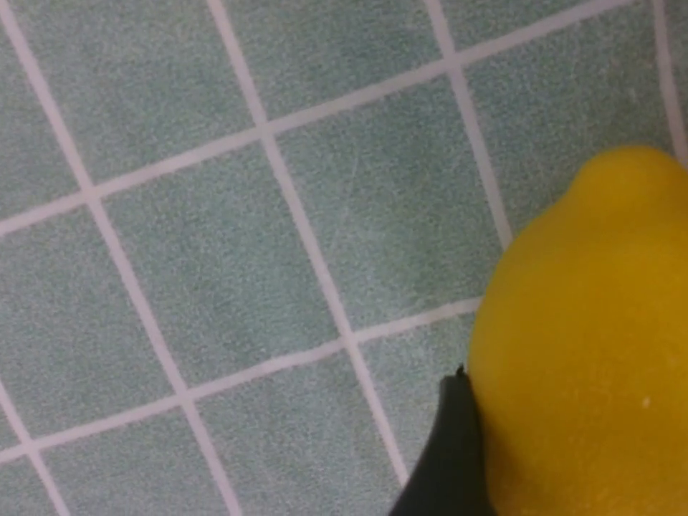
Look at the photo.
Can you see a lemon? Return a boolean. true
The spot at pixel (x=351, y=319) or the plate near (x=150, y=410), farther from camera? I can't see the plate here.
